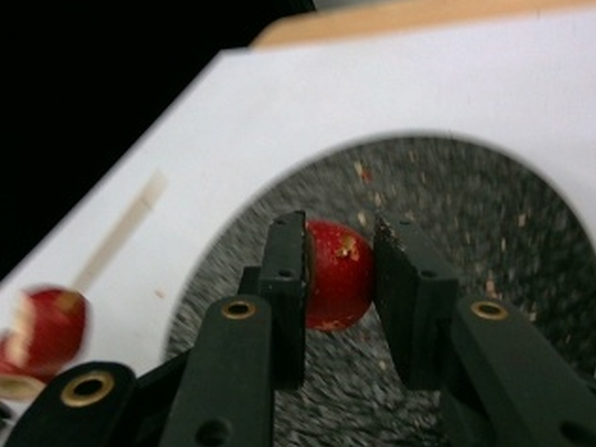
Measured from the camera, pixel (421, 349) is eight centimetres away.
Along the viewing axis, pixel (393, 65) lies beyond pixel (353, 355) by fifteen centimetres.
The distance between the lens and pixel (136, 119) is eighty-four centimetres.
The distance from the camera to pixel (453, 293) comes out to seven centimetres.
The real-world distance between pixel (393, 65) and pixel (513, 70) is approximately ten centimetres.
Measured from the camera, pixel (197, 134) is forty-five centimetres away.
